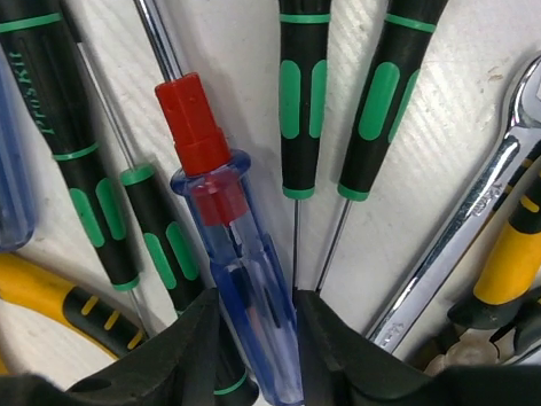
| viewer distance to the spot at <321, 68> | 11.7 cm. |
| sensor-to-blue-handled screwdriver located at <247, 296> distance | 14.0 cm. |
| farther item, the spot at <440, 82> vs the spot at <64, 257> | The spot at <64, 257>. |
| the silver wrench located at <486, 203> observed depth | 14.0 cm. |
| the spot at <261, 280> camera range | 14.0 cm. |
